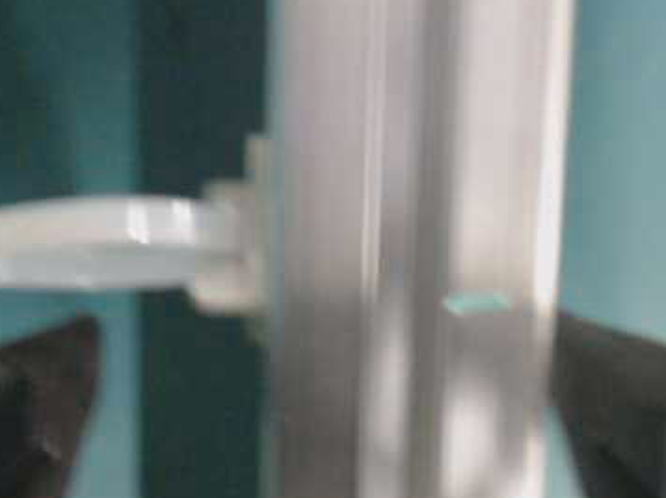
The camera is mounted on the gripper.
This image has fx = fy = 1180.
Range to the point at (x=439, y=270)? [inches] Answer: The point at (x=439, y=270) sits 4.7 inches from the camera.
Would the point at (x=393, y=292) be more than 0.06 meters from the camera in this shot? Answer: Yes
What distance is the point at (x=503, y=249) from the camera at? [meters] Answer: From the viewpoint of this photo, the point at (x=503, y=249) is 0.124 meters away.
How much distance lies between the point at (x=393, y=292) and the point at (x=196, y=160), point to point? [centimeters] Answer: Going straight from the point at (x=393, y=292) to the point at (x=196, y=160) covers 6.3 centimeters.
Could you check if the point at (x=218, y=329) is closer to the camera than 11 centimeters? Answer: No
